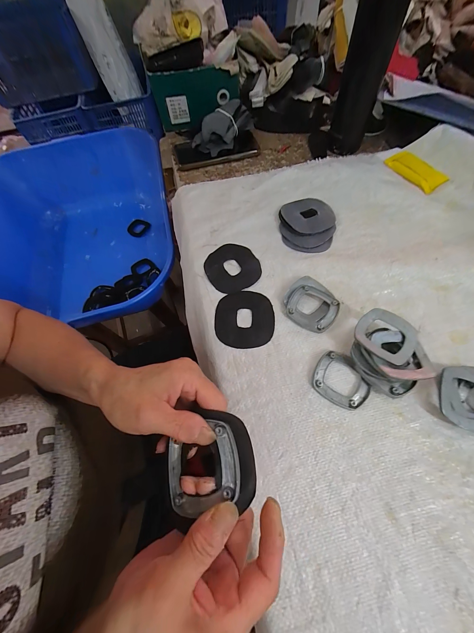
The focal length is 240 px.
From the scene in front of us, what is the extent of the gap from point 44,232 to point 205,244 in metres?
0.66

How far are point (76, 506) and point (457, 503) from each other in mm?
352

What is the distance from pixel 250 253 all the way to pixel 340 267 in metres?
0.13

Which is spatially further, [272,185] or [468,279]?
[272,185]

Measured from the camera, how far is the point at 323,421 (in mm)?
264

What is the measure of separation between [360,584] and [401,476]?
96mm

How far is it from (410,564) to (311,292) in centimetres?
27.6

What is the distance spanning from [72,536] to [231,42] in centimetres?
85.1

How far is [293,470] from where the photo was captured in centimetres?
24.5

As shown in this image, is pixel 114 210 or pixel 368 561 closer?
pixel 368 561

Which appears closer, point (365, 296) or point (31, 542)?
point (31, 542)

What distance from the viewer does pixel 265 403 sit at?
274mm

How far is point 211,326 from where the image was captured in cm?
32.0

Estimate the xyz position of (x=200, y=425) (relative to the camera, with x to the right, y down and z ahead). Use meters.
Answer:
(-0.028, 0.081, 0.181)

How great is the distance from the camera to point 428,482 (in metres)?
0.23

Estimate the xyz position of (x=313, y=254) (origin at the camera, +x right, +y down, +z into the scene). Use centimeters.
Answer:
(11.6, -9.4, 36.5)

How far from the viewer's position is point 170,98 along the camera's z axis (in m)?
0.47

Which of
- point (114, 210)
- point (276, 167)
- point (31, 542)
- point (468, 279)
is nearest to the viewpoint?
point (31, 542)

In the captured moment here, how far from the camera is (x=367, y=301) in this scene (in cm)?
32.8

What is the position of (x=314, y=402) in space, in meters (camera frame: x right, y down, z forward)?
(0.088, 0.096, 0.273)

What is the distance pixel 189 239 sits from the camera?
0.40m

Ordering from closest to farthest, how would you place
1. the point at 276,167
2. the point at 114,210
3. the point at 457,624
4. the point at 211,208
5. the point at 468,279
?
1. the point at 457,624
2. the point at 468,279
3. the point at 211,208
4. the point at 276,167
5. the point at 114,210

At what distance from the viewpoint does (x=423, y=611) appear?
7.76 inches
